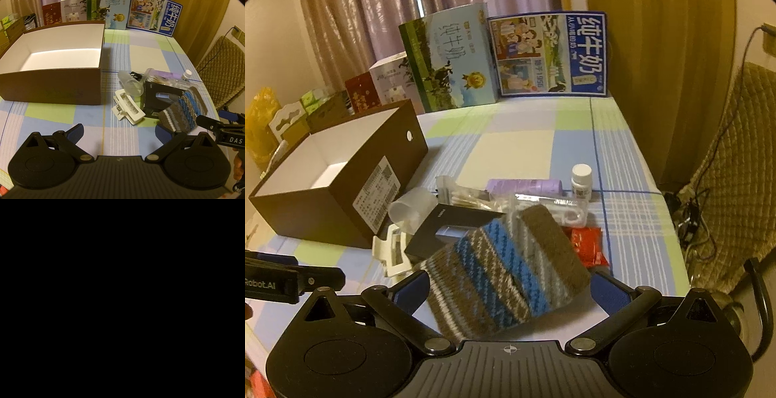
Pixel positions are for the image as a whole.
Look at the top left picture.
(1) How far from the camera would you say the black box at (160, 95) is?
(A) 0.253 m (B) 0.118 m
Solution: (A) 0.253 m
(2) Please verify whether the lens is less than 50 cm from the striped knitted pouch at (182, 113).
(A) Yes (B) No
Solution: (A) Yes
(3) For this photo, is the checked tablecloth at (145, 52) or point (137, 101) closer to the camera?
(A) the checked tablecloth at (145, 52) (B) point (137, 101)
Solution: (B) point (137, 101)
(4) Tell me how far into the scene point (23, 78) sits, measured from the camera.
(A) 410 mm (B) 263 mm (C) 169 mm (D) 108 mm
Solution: (C) 169 mm
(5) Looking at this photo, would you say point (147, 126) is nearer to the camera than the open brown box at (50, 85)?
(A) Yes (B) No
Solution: (B) No
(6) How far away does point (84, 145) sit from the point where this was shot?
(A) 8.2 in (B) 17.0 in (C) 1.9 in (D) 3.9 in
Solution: (A) 8.2 in
